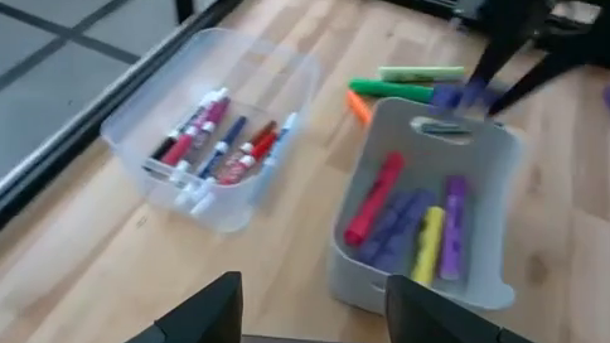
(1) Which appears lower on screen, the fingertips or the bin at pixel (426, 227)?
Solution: The fingertips.
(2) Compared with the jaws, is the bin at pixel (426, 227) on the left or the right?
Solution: Right.
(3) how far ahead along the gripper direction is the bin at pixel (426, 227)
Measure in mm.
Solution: About 276 millimeters.
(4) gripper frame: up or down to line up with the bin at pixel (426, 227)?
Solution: Down.
